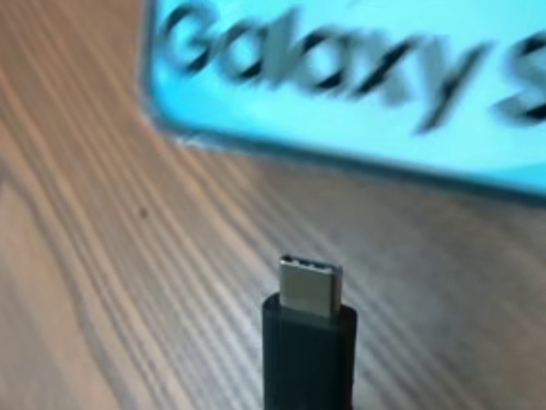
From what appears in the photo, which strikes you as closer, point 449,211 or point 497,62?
point 497,62

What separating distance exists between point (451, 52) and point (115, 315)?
23.9 cm

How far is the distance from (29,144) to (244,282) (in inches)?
7.42

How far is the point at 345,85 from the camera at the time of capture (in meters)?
0.072

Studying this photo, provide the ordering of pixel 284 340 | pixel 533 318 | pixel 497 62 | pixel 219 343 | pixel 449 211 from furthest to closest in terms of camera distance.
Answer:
pixel 219 343
pixel 449 211
pixel 533 318
pixel 284 340
pixel 497 62

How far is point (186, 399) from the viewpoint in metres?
0.239

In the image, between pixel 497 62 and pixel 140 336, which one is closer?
pixel 497 62

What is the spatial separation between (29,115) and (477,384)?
28.9cm

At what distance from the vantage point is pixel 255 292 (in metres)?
0.219

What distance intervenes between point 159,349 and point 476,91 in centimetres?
21.3

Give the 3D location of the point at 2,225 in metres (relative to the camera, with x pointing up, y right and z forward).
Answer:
(-0.012, -0.156, 0.368)

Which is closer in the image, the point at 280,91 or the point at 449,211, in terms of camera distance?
the point at 280,91

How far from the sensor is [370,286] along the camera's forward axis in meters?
0.185

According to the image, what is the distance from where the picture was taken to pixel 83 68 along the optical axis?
0.320 metres

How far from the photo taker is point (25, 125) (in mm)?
359

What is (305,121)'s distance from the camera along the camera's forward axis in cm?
7.5

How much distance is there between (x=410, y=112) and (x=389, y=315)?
120 millimetres

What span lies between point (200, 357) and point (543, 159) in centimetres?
19.3

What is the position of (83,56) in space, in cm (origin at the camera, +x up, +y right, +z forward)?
(7.3, -9.4, 32.1)

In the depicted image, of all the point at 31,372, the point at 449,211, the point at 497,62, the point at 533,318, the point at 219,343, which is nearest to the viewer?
the point at 497,62

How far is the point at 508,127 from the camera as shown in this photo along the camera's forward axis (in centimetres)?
6.4

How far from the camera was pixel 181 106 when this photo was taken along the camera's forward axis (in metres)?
0.084

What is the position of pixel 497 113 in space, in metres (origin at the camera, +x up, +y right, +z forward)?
(0.009, 0.023, 0.064)
